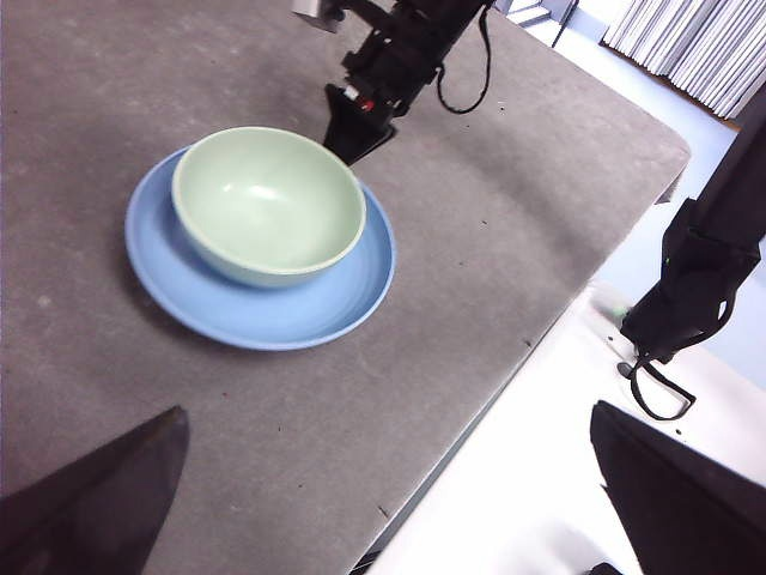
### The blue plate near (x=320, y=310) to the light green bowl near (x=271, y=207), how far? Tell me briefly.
Roughly 4.1 inches.

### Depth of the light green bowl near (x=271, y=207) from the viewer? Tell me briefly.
That's 18.7 inches.

